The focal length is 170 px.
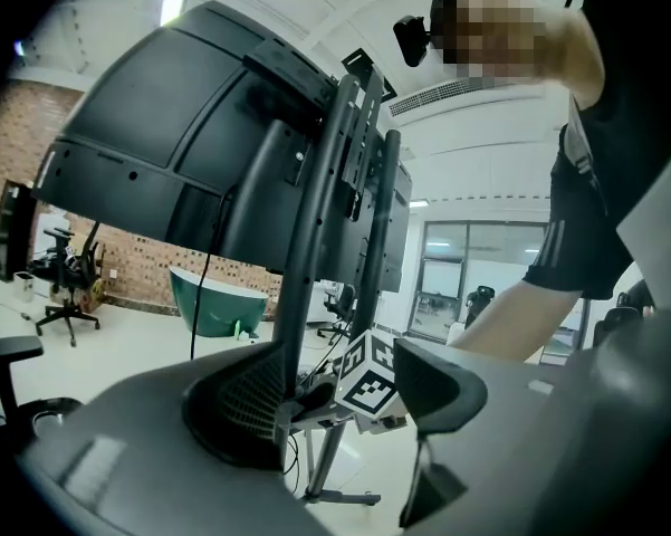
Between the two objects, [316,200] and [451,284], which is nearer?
[316,200]

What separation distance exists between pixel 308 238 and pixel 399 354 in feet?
0.67

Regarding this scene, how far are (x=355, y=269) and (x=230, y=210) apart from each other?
13.96 inches

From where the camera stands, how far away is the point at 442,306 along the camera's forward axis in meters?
3.19

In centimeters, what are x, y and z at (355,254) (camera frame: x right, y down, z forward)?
(5.9, -4.1, 49.0)

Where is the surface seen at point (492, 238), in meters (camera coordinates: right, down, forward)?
(3.276, -0.586, 2.688)

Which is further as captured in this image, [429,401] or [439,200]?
[439,200]

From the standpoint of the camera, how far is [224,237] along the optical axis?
0.26 metres

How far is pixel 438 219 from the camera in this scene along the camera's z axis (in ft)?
11.46

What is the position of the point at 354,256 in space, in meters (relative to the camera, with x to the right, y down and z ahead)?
(0.055, -0.034, 0.489)

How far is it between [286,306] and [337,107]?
398mm

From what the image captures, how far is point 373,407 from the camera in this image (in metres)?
0.17

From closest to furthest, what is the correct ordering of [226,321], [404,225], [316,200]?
[316,200] < [404,225] < [226,321]

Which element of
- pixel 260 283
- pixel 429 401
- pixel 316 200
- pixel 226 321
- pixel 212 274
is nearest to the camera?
pixel 429 401

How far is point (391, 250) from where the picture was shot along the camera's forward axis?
703mm

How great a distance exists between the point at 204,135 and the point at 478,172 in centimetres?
329.6

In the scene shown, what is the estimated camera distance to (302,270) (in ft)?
0.82

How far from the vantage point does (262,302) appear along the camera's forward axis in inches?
87.98

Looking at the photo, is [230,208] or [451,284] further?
[451,284]

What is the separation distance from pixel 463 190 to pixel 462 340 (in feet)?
11.66

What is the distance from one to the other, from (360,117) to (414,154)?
190.1 centimetres

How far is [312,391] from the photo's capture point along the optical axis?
0.814ft

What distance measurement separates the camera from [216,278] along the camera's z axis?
2.25m
